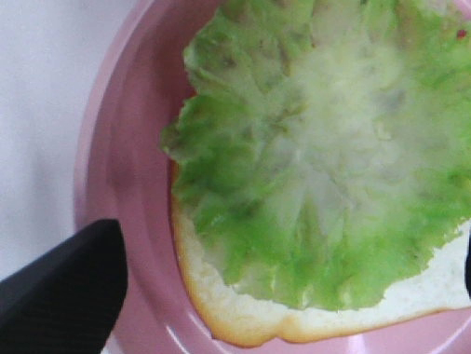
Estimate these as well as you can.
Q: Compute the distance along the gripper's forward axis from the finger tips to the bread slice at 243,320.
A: 1.7 cm
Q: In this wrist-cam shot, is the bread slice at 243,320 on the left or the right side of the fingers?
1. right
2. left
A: 2.
